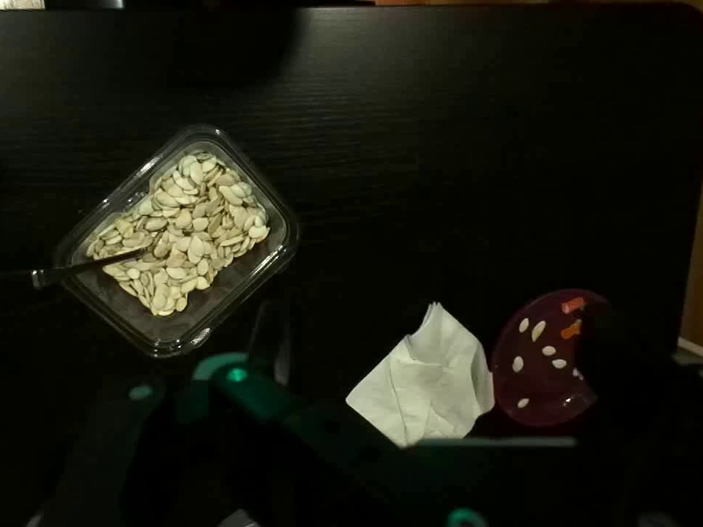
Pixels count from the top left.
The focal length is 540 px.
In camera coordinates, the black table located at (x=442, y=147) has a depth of 58.1 cm.
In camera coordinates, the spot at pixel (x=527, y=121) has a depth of 60.2 cm.
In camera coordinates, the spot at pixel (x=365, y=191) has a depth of 56.8 cm.
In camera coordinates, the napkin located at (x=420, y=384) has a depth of 60.3 cm.
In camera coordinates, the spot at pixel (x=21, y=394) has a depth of 51.4 cm.
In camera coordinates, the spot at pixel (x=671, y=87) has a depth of 64.7 cm.
